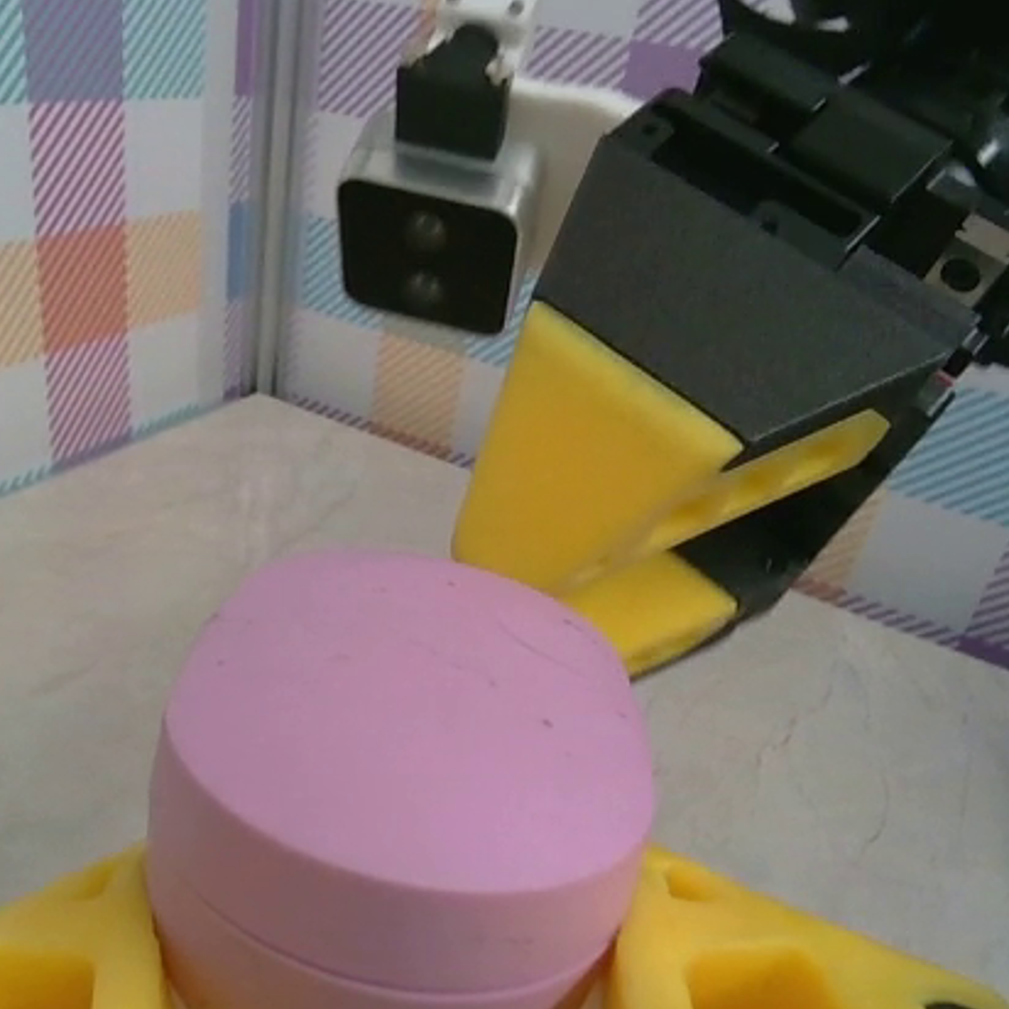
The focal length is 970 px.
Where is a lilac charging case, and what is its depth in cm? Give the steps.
Pixel: (397, 784)
Endpoints: (155, 767), (629, 898)
Apparent span = sqrt((629 - 155)^2 + (898 - 767)^2) = 492 px
True span: about 3.5 cm
Depth = focal length * true span / apparent span = 970 * 3.5 / 492 = 6.9 cm
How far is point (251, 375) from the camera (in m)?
0.942
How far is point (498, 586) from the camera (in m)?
0.090
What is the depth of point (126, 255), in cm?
75.9
